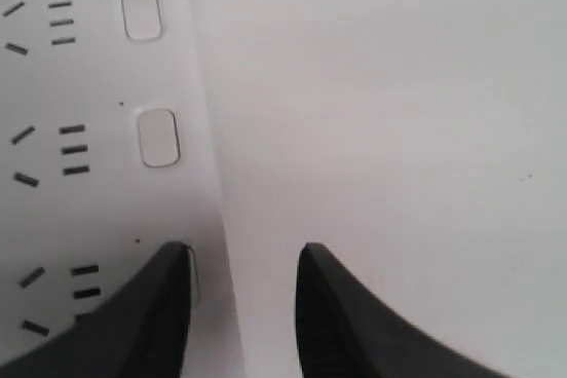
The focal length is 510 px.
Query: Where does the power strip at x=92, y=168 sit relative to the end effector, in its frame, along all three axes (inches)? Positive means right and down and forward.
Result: -1.8, -0.7, +1.7
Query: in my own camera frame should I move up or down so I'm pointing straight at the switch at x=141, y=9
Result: up
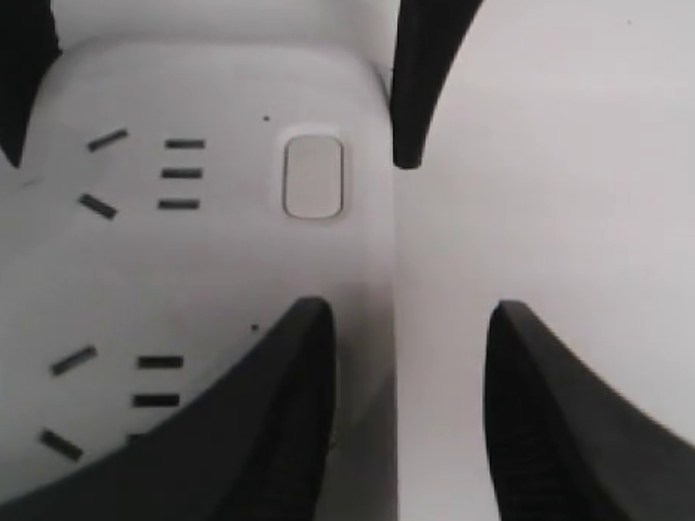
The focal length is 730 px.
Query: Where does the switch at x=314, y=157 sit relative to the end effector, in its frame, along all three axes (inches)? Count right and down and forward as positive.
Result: -0.7, -1.1, +1.6
